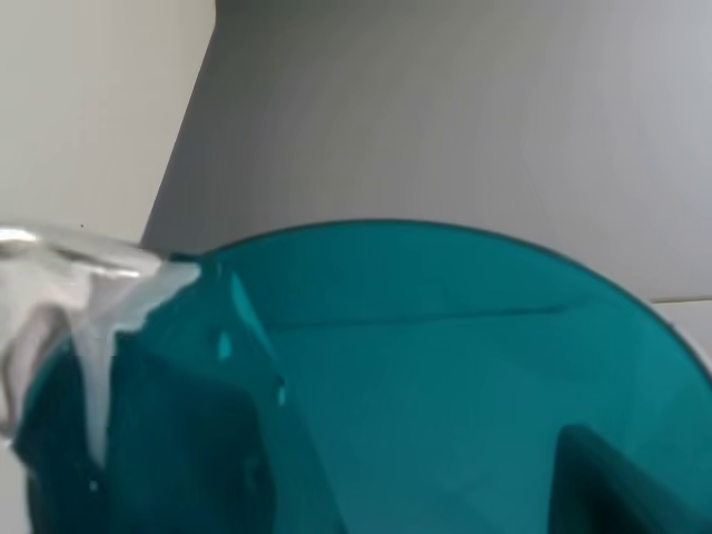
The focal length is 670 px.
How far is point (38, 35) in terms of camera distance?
30.7cm

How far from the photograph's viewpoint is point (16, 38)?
0.29 meters

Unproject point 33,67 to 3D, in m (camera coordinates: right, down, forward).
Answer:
(-0.143, -0.091, 0.302)

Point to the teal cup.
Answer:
(423,389)

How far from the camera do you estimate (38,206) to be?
0.30m

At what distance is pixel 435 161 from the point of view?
1.796 feet

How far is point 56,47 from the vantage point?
32.0 centimetres

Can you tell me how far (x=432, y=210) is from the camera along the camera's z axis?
20.65 inches

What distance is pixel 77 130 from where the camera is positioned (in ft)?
1.09

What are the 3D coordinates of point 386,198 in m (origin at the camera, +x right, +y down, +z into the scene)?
(0.026, -0.059, 0.538)

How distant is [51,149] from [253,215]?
0.25 meters

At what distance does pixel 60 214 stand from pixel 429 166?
12.26 inches

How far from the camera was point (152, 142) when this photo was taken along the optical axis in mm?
411
